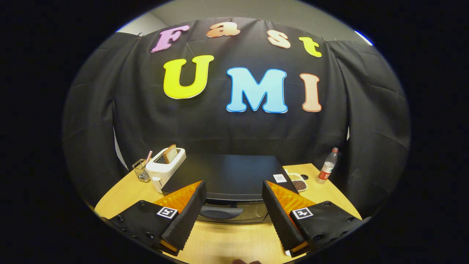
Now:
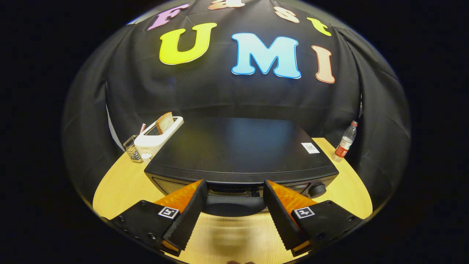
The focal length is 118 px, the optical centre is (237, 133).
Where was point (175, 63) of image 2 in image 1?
[178, 98]
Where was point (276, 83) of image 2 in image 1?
[265, 118]
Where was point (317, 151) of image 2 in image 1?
[285, 180]
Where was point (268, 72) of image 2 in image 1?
[258, 108]
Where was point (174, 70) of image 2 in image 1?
[177, 102]
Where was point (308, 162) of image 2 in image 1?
hidden
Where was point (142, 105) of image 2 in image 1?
[147, 131]
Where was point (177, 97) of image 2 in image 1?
[179, 129]
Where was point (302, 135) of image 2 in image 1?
[279, 168]
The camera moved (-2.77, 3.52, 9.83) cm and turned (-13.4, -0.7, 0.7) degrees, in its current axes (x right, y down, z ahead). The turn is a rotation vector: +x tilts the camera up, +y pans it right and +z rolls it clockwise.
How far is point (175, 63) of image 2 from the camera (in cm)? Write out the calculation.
Same point in image 1: (178, 98)
Lens distortion: too large to triangulate
Depth ≈ 40.4 cm
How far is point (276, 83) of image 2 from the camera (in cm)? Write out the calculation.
Same point in image 1: (265, 118)
Lens distortion: too large to triangulate
Depth ≈ 50.0 cm
